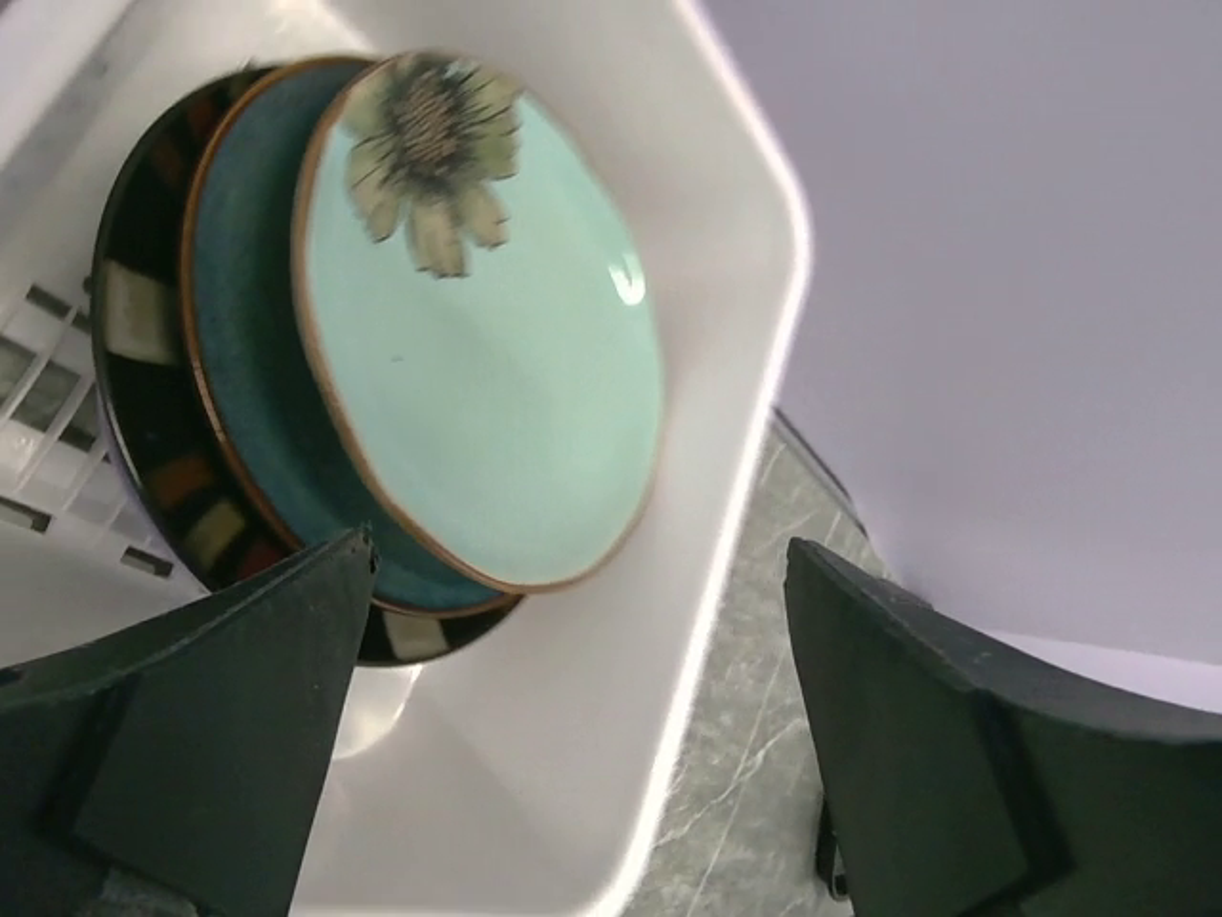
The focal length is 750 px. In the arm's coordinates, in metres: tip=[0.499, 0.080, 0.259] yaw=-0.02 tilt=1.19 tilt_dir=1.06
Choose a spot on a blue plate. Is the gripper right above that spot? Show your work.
Blue plate: pixel (277, 438)
Going straight down, the gripper lands at: (265, 537)
Gap right in the image ≈ -0.003 m
Gap up in the image ≈ 0.031 m
Image right, in the arm's axes = (cos(yaw), sin(yaw)) = (cos(-0.02), sin(-0.02)) = (1.000, -0.020)
Image up, in the arm's axes = (-sin(yaw), cos(yaw)) = (0.020, 1.000)
Move = gap right × image right + gap up × image up = -0.003 × (1.000, -0.020) + 0.031 × (0.020, 1.000) = (-0.002, 0.031) m
New position = tip + move = (0.499, 0.080) + (-0.002, 0.031) = (0.497, 0.111) m
Distance to move = √((-0.002)² + 0.031²) = 0.031 m
Lined up (within 0.02 m)? 0.031 ≥ 0.02, so no
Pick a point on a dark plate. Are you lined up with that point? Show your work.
Dark plate: pixel (167, 457)
Going straight down, the gripper lands at: (265, 537)
Gap right in the image ≈ -0.031 m
Gap up in the image ≈ 0.023 m
Image right, in the arm's axes = (cos(yaw), sin(yaw)) = (cos(-0.02), sin(-0.02)) = (1.000, -0.020)
Image up, in the arm's axes = (-sin(yaw), cos(yaw)) = (0.020, 1.000)
Move = gap right × image right + gap up × image up = -0.031 × (1.000, -0.020) + 0.023 × (0.020, 1.000) = (-0.031, 0.024) m
New position = tip + move = (0.499, 0.080) + (-0.031, 0.024) = (0.468, 0.104) m
Distance to move = √((-0.031)² + 0.024²) = 0.039 m
Lined up (within 0.02 m)? 0.039 ≥ 0.02, so no
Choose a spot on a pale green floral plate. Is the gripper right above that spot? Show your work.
Pale green floral plate: pixel (472, 295)
Going straight down, the gripper lands at: (265, 537)
Gap right in the image ≈ 0.061 m
Gap up in the image ≈ 0.089 m
Image right, in the arm's axes = (cos(yaw), sin(yaw)) = (cos(-0.02), sin(-0.02)) = (1.000, -0.020)
Image up, in the arm's axes = (-sin(yaw), cos(yaw)) = (0.020, 1.000)
Move = gap right × image right + gap up × image up = 0.061 × (1.000, -0.020) + 0.089 × (0.020, 1.000) = (0.063, 0.088) m
New position = tip + move = (0.499, 0.080) + (0.063, 0.088) = (0.562, 0.168) m
Distance to move = √(0.063² + 0.088²) = 0.108 m
Lined up (within 0.02 m)? 0.108 ≥ 0.02, so no
